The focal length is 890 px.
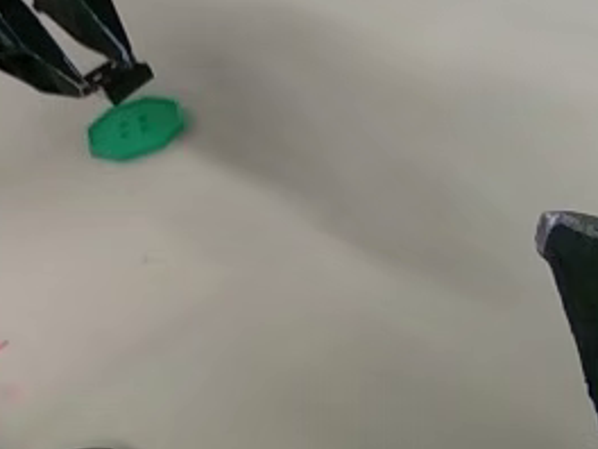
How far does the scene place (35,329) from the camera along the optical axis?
0.314 m

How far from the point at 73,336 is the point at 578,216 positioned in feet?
0.761

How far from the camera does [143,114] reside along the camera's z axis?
40.8cm

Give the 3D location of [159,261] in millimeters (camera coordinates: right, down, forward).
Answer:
(-52, 14, 332)

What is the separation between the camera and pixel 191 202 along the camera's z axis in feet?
1.182

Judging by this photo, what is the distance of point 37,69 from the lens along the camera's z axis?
227mm

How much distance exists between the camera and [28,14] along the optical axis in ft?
0.746

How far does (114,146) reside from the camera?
0.393m

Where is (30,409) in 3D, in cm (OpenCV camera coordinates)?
(-8.7, 6.0, 28.4)

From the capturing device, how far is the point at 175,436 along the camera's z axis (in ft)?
0.875

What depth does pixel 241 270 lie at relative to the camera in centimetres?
32.2

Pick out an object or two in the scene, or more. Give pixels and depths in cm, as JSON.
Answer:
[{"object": "green disc", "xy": [137, 128], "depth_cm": 40.1}]
